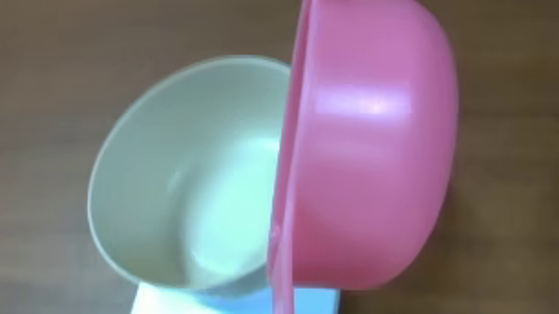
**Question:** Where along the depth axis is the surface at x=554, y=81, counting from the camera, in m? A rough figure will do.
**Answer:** Depth: 0.44 m.

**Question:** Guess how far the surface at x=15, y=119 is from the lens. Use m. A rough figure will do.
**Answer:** 0.63 m, roughly.

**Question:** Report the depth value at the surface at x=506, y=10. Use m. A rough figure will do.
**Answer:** Roughly 0.49 m from the viewpoint.

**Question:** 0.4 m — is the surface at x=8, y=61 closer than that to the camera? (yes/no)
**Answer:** No

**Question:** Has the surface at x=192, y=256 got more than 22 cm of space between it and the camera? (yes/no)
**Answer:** Yes

